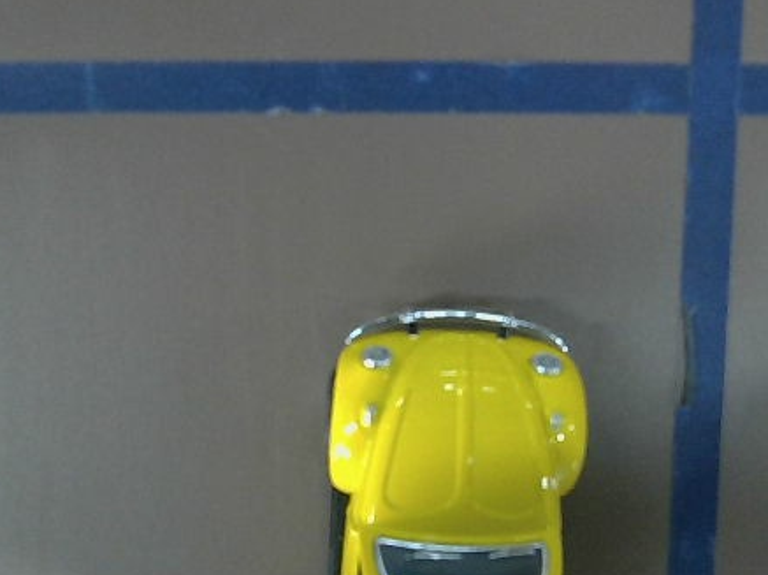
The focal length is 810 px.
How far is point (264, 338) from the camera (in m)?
0.17
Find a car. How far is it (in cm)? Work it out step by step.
Pixel: (457, 436)
Edges: (338, 544), (561, 544)
Span in pixels = 561 - 338 = 223 px
True span ~ 3.9 cm
Distance from the camera = focal length * true span / span in pixels = 810 * 3.9 / 223 = 14.2 cm
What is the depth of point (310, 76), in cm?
15.9
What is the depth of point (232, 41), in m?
0.16
